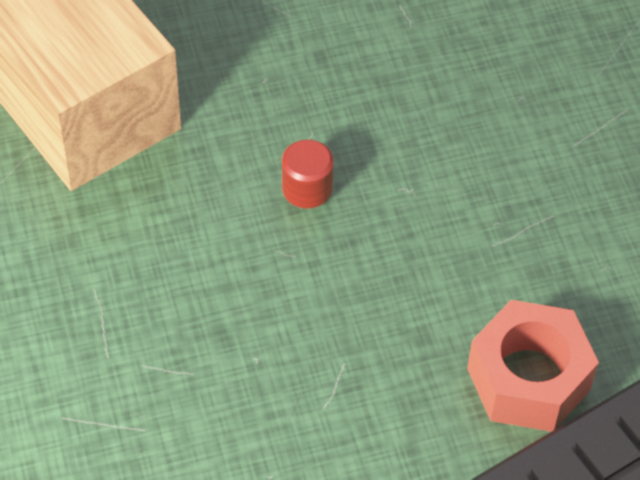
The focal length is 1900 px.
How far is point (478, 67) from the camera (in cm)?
75.7
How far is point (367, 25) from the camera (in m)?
0.77
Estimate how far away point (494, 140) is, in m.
0.74
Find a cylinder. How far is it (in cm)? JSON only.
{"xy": [307, 173], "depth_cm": 70.2}
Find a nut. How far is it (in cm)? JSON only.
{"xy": [541, 337], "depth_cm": 67.7}
